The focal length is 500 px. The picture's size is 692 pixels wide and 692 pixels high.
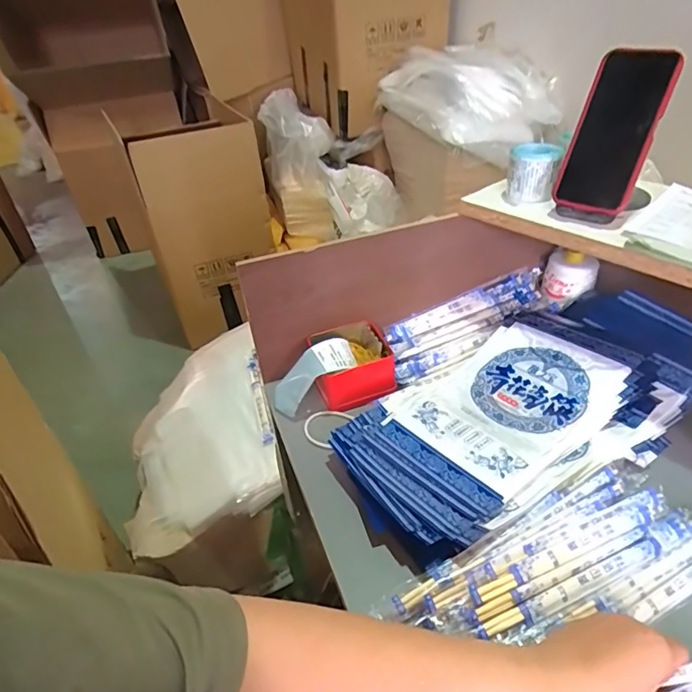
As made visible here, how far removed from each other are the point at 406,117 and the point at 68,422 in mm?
1378

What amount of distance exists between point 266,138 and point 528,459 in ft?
5.606

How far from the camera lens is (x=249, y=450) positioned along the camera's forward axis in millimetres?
870

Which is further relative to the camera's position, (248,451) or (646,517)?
(248,451)

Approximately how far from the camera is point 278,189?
1737 millimetres

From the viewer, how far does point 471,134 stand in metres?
1.210

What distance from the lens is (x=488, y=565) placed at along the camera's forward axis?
0.412m

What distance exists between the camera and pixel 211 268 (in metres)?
1.648

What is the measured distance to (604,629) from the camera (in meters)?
0.338

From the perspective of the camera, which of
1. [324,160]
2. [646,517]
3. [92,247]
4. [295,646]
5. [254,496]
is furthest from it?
[92,247]

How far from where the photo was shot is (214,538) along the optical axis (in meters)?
0.832

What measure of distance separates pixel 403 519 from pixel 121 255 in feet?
7.944

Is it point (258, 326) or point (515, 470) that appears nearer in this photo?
point (515, 470)

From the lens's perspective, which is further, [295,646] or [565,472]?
[565,472]

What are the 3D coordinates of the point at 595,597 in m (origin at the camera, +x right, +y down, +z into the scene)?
(0.209, 0.210, 0.409)

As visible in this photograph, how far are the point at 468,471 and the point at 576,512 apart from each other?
0.101m

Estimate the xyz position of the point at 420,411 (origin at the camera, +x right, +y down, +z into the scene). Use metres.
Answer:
(0.084, 0.073, 0.555)

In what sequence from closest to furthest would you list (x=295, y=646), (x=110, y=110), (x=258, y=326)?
(x=295, y=646) → (x=258, y=326) → (x=110, y=110)

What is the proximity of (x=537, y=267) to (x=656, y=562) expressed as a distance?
44.1 centimetres

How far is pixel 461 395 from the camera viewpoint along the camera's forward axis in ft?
1.916

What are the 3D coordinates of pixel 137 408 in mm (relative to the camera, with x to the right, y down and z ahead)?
(-703, 213, 1690)

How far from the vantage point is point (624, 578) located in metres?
0.419

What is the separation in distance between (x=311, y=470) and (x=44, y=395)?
1.448 m
